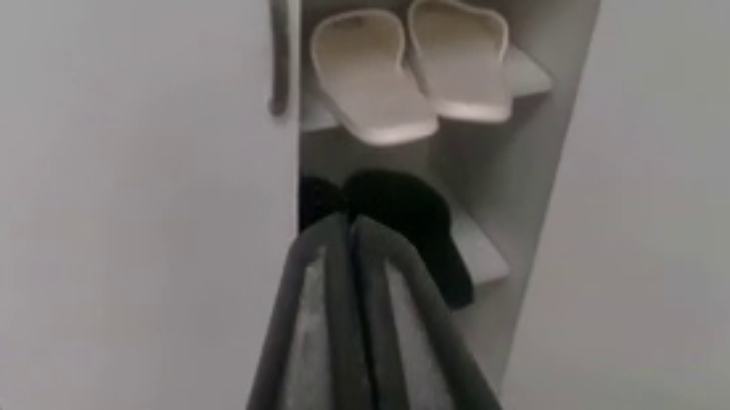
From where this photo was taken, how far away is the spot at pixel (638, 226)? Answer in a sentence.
The spot at pixel (638, 226) lies at roughly 32 in from the camera.
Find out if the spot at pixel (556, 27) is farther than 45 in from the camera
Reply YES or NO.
NO
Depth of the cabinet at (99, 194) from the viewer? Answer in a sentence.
In camera coordinates, the cabinet at (99, 194) has a depth of 24 in.
